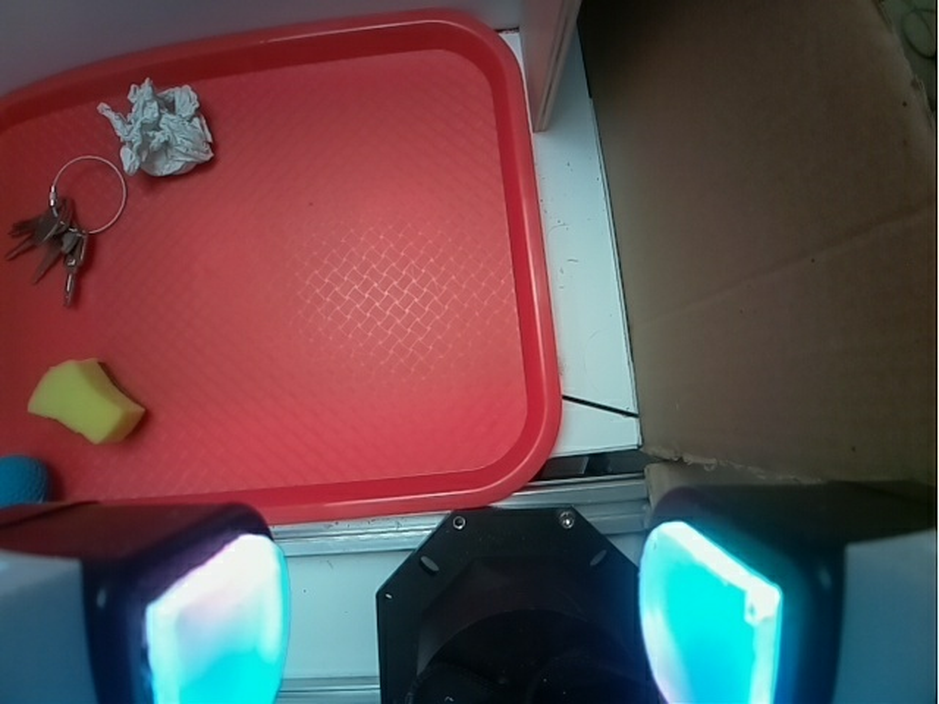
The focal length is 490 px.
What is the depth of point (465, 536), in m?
0.285
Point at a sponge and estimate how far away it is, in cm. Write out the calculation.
Location: (85, 399)
Edges: (43, 377), (138, 423)
Size in the image = sqrt((138 - 43)^2 + (423 - 377)^2) = 106 px
True size: about 6.3 cm
Distance = focal length * true size / size in the image = 490 * 6.3 / 106 = 29.1 cm
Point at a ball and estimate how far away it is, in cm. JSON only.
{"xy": [22, 477], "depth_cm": 29.6}
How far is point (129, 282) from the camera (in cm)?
31.9
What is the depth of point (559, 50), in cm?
24.4
